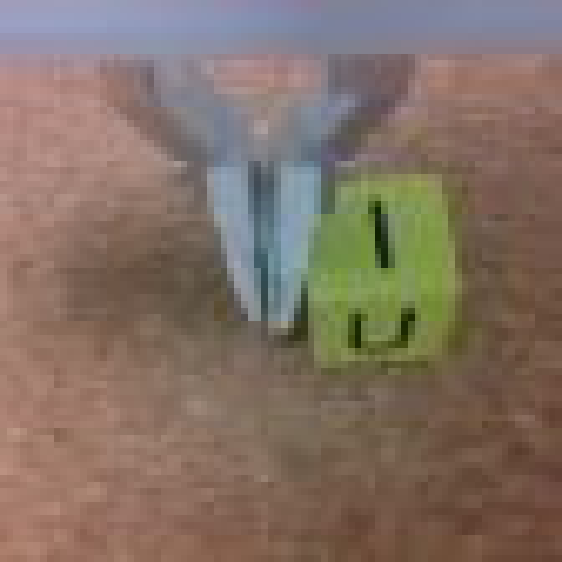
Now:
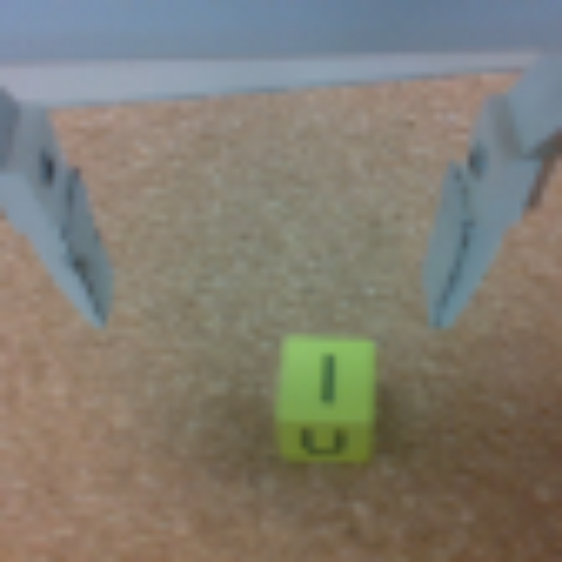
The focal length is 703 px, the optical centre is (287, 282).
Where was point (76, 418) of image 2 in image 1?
[83, 329]
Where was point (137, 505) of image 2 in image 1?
[189, 442]
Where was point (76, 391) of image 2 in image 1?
[78, 293]
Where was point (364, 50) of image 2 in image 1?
out of view
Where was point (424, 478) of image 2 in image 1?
out of view
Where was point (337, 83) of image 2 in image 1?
out of view
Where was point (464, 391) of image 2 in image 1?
out of view
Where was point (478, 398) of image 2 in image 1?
out of view
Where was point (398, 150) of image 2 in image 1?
out of view
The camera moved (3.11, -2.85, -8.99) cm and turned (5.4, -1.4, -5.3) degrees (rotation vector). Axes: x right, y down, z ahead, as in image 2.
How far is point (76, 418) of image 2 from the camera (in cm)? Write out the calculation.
Same point in image 1: (83, 329)
Lens distortion: small
Without the rotation = (83, 329) rotated by (-5.4, 1.4, 5.3) degrees = (93, 377)
Shift in y = 377 - 418 = -41 px
Pixels from centre = 377 - 282 = 95 px
Depth = (focal length * move down - pixels from centre * move ahead) / shift = (703 * (-2.85) - 95 * (-8.99)) / (-41) = (-2003.55 - (-854.05)) / (-41) = -1149.5 / (-41) = 28.0 cm
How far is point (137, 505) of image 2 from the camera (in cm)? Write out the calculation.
Same point in image 1: (189, 442)
Lens distortion: small
Without the rotation = (189, 442) rotated by (-5.4, 1.4, 5.3) degrees = (186, 503)
Shift in x = 186 - 137 = 49 px
Pixels from centre = 186 - 287 = -101 px
Depth = (focal length * move right - pixels from centre * move ahead) / shift = (703 * 3.11 - (-101) * (-8.99)) / 49 = (2186.33 - 907.99) / 49 = 1278.34 / 49 = 26.1 cm
